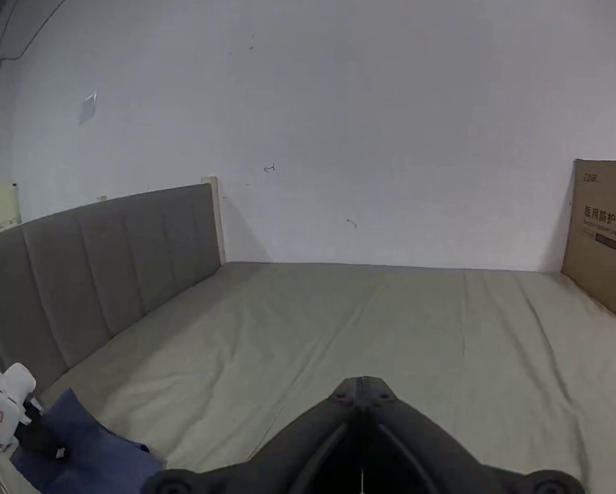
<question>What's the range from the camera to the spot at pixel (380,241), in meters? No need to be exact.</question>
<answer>Depth: 1.02 m.</answer>
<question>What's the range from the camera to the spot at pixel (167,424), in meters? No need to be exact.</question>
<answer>Depth: 0.35 m.</answer>
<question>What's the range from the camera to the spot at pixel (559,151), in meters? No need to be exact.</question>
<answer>Depth: 0.70 m.</answer>
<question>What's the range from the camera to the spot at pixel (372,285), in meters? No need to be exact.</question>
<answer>Depth: 0.84 m.</answer>
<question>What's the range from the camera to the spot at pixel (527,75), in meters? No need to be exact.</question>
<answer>Depth: 0.67 m.</answer>
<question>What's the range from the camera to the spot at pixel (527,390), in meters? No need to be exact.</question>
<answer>Depth: 0.32 m.</answer>
